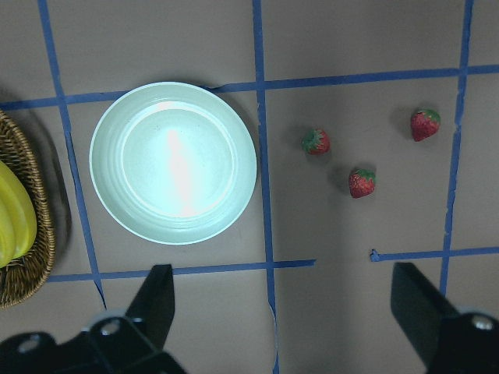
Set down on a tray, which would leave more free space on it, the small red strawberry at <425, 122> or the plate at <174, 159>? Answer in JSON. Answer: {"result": "the small red strawberry"}
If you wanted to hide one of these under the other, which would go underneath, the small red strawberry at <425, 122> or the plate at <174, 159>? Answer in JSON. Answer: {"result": "the small red strawberry"}
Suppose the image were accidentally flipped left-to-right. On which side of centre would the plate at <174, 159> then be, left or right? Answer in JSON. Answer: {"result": "right"}
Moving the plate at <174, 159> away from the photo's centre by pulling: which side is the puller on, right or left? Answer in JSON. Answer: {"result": "left"}
